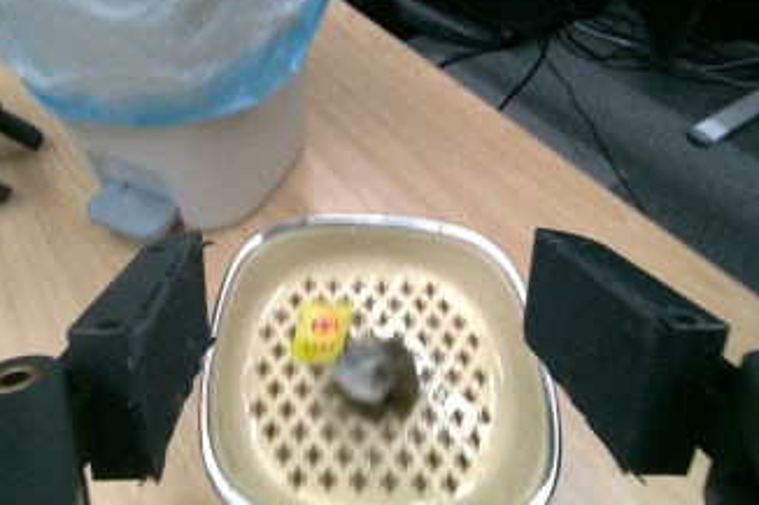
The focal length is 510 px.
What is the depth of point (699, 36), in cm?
175.1
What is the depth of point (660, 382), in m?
0.07
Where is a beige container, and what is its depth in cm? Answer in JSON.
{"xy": [199, 173], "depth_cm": 35.3}
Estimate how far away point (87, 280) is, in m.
0.38
